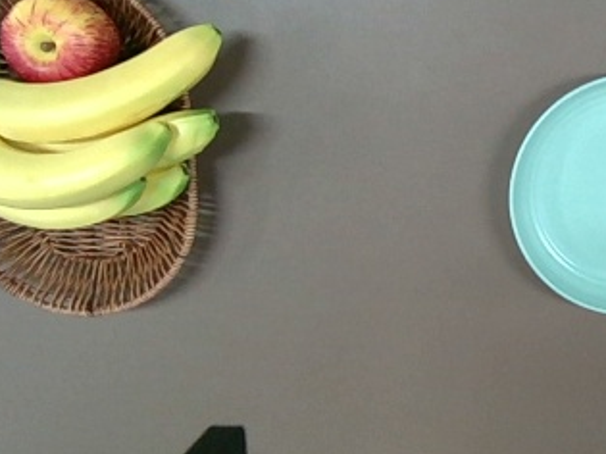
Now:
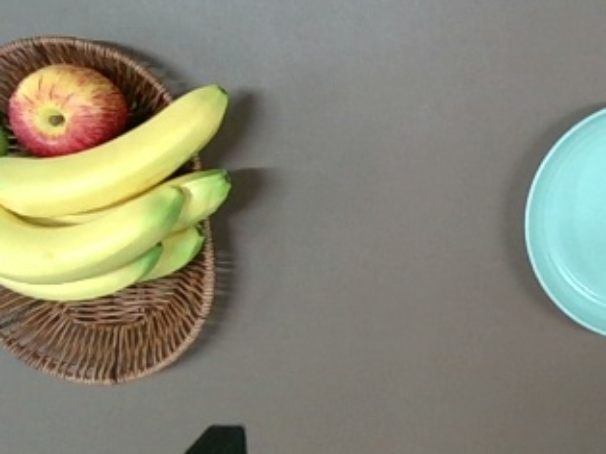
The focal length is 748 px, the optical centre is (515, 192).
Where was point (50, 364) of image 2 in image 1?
[28, 292]
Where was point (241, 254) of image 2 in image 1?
[225, 198]
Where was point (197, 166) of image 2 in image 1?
[186, 104]
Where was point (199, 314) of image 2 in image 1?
[179, 253]
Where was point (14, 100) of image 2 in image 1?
[6, 23]
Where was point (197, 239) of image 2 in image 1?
[181, 178]
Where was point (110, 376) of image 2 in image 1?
[86, 308]
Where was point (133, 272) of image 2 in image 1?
[115, 205]
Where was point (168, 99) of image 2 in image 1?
[162, 34]
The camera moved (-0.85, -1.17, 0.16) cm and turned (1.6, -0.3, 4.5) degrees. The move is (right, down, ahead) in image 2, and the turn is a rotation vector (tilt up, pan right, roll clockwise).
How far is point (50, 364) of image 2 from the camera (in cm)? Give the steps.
In image 1: (28, 292)
Lens distortion: too large to triangulate
Depth ≈ 60.6 cm
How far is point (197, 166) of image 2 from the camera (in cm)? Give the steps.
In image 1: (186, 104)
Lens distortion: small
Without the rotation = (186, 104) rotated by (-1.6, 0.3, -4.5) degrees = (186, 151)
Parallax in y = 151 − 166 = -15 px
Pixels from centre = 151 − 192 = -41 px
Depth = (focal length × move down − pixels from centre × move ahead) ÷ parallax = (748 × (-1.17) − (-41) × 0.16) ÷ (-15) = (-875.16 − (-6.56)) ÷ (-15) = -868.6 ÷ (-15) = 57.9 cm
